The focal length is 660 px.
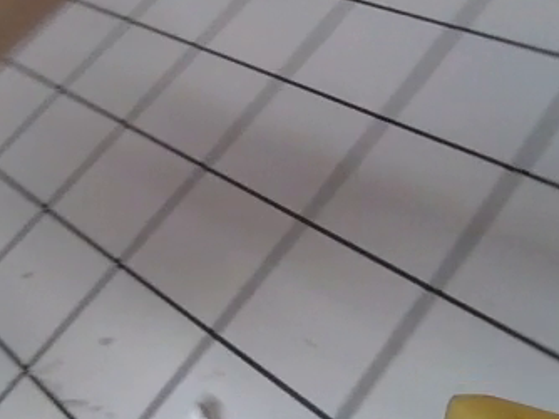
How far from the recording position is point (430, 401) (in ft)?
1.249

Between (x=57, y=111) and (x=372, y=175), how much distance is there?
12.15 inches

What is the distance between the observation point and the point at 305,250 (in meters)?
0.453

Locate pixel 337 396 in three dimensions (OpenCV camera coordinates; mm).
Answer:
(32, 108, 394)

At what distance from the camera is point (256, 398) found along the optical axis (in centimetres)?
40.5

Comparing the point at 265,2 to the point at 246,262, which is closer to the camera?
the point at 246,262

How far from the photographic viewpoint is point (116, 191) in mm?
526

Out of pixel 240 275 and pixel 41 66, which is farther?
pixel 41 66

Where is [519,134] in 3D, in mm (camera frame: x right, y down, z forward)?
(159, -50, 460)

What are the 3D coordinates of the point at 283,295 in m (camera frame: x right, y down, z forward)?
(0.002, 0.056, 0.438)

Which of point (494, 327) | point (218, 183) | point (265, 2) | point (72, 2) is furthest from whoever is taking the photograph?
point (72, 2)

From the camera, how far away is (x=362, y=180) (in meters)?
0.472

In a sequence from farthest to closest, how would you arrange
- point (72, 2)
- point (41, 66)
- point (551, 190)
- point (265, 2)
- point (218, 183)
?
point (72, 2) → point (41, 66) → point (265, 2) → point (218, 183) → point (551, 190)

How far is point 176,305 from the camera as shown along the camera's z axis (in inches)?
17.98

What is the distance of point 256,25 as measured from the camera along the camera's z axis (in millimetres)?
592

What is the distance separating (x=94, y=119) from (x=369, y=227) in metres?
0.277

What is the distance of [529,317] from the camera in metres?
0.393

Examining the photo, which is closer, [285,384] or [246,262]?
[285,384]

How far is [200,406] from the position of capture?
16.13 inches

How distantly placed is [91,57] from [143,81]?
81mm

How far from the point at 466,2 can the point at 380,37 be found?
7.1 cm

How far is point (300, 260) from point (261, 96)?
16.0cm

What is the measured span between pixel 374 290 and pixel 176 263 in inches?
5.56
